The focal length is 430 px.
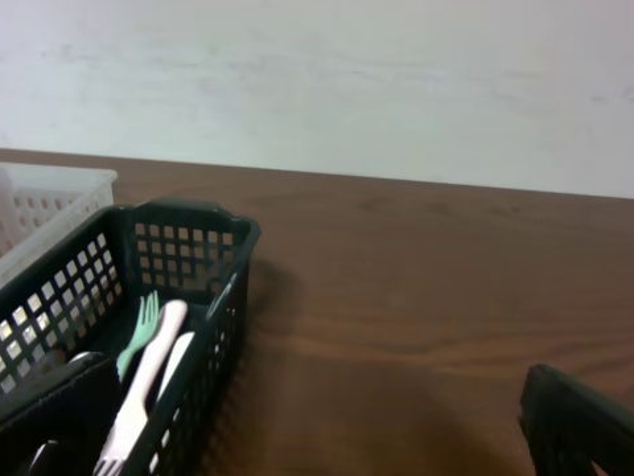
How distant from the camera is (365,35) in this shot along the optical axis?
504 millimetres

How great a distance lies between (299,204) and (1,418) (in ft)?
1.565

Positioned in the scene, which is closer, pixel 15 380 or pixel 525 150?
pixel 15 380

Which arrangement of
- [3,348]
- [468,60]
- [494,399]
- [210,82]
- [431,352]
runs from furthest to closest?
1. [210,82]
2. [468,60]
3. [431,352]
4. [494,399]
5. [3,348]

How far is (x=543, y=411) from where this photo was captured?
0.286 ft

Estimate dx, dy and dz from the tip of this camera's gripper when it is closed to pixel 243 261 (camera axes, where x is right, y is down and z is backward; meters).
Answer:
(-0.047, -0.020, -0.183)

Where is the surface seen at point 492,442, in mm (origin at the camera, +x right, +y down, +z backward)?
(110, 128, -268)

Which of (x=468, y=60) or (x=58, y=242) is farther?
(x=468, y=60)

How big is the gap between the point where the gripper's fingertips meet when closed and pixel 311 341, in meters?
0.248

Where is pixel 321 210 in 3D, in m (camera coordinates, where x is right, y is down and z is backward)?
(0.006, -0.033, -0.525)

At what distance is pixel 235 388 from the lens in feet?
0.975

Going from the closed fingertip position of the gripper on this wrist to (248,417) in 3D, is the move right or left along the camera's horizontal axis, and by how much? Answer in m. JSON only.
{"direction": "left", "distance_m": 0.044}

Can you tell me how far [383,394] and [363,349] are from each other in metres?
0.043

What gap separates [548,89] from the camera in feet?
1.708

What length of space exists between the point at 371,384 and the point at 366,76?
381mm

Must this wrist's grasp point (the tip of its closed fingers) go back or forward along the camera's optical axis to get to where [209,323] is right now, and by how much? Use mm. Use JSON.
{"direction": "forward", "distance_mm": 141}

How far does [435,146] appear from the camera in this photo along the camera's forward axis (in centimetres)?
57.7

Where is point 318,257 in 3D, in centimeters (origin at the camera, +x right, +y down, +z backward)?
(0.2, 1.9, -44.0)

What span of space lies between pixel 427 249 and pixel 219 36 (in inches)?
14.15

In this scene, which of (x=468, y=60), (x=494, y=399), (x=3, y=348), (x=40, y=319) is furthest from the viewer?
(x=468, y=60)

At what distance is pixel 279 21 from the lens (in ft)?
1.665

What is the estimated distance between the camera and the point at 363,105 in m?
0.554

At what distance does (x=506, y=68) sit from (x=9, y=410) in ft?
1.879

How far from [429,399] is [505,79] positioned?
40.8cm

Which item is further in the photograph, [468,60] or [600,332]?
[468,60]

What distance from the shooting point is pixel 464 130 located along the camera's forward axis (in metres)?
0.560

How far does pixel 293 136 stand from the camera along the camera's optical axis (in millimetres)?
591
